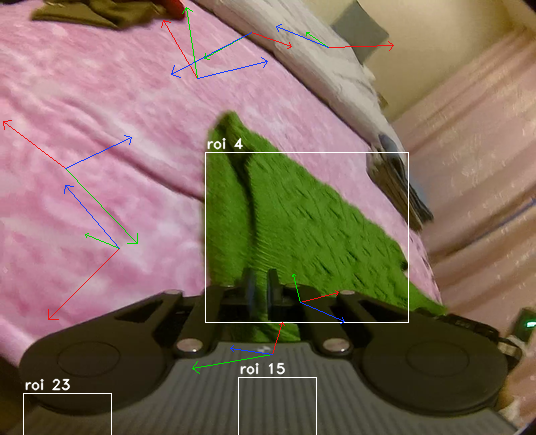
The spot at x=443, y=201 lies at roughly 1277 millimetres from the camera.
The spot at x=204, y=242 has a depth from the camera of 191 millimetres.
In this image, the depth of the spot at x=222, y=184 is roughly 228 millimetres.
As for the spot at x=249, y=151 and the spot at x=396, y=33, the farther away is the spot at x=396, y=33.
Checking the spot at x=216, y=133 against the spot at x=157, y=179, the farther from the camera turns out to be the spot at x=216, y=133.
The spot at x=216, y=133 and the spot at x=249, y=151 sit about 54 millimetres from each other.
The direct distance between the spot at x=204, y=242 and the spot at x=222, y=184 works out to 62 millimetres.
